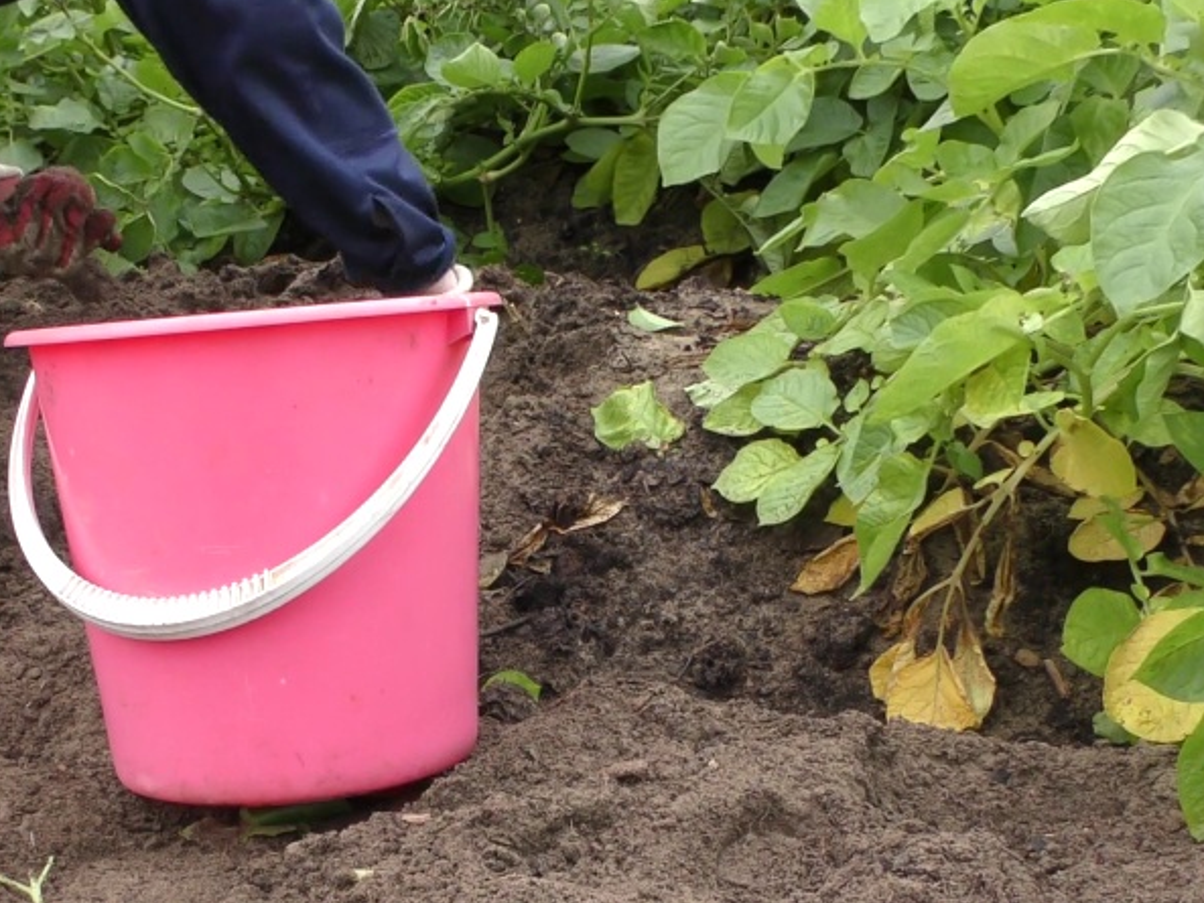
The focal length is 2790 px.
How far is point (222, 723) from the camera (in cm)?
155.4
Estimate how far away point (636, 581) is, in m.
1.762
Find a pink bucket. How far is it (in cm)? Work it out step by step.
Pixel: (269, 538)
Endpoints: (228, 315), (315, 800)
Size in the image = sqrt((315 - 228)^2 + (800 - 315)^2) = 493 px
True size ≈ 26.9 cm
Distance = focal length * true size / size in the image = 2790 * 26.9 / 493 = 152.2 cm
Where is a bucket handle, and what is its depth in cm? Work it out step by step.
Pixel: (256, 583)
Endpoints: (47, 589), (470, 412)
Size in the image = sqrt((470 - 47)^2 + (589 - 412)^2) = 459 px
True size ≈ 24.5 cm
Distance = focal length * true size / size in the image = 2790 * 24.5 / 459 = 148.9 cm
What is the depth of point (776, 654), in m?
1.685
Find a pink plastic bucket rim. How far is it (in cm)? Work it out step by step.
Pixel: (248, 321)
Endpoints: (5, 341), (498, 301)
Size in the image = sqrt((498 - 5)^2 + (341 - 301)^2) = 495 px
True size ≈ 26.0 cm
Distance = focal length * true size / size in the image = 2790 * 26.0 / 495 = 146.5 cm
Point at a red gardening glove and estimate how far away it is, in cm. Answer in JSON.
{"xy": [33, 220], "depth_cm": 221.2}
